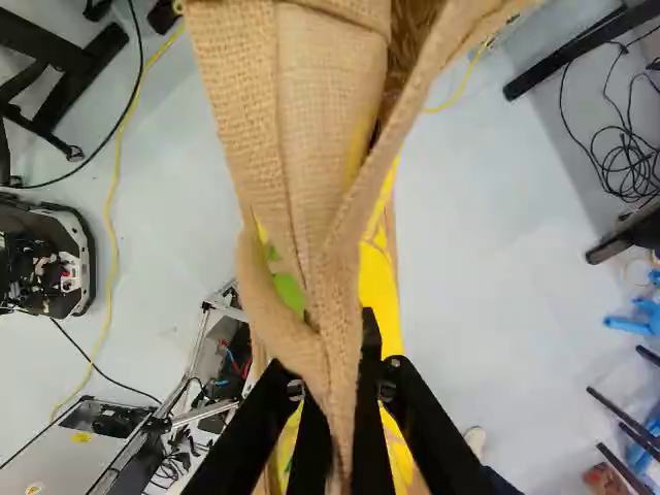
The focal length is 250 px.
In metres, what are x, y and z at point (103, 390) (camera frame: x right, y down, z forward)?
(-1.364, 0.773, 1.375)

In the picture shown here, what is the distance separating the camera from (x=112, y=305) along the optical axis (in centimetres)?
124.3

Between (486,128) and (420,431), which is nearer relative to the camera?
(420,431)

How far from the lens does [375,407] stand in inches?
4.05

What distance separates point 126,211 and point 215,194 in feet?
1.428

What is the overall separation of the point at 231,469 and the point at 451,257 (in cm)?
124.9

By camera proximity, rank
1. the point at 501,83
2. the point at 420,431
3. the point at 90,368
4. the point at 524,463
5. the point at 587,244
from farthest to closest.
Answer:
the point at 524,463 → the point at 90,368 → the point at 587,244 → the point at 501,83 → the point at 420,431

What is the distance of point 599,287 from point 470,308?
66.2cm

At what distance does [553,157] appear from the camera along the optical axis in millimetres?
1063

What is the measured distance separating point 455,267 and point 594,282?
72.3 centimetres

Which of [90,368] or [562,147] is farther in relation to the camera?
[90,368]

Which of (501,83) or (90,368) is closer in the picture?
(501,83)

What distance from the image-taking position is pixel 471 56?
0.941 m

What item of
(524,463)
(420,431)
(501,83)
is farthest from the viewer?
(524,463)

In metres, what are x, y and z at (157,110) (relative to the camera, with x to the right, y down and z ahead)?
(-0.776, -0.620, 1.027)

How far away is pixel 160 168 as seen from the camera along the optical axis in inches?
42.72

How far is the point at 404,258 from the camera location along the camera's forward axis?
46.77 inches

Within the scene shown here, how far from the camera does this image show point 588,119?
3.335 feet

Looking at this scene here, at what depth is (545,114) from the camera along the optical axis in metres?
1.019

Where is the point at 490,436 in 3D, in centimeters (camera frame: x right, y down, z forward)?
(90.8, 108.7, 145.7)

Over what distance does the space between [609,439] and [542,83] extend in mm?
2155

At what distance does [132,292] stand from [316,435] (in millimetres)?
1541

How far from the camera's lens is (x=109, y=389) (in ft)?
4.499
